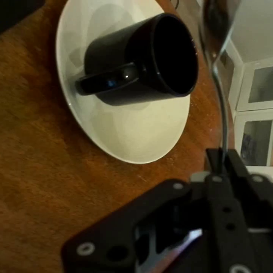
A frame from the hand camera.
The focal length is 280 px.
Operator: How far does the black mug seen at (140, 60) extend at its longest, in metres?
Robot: Roughly 0.123 metres.
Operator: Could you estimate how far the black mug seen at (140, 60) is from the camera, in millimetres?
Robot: Roughly 252 millimetres.
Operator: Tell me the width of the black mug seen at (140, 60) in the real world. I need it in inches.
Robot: Roughly 3.0 inches.
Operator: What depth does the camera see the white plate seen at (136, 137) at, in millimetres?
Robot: Roughly 354 millimetres.
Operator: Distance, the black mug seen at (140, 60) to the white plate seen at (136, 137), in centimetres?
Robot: Roughly 12.5 centimetres.
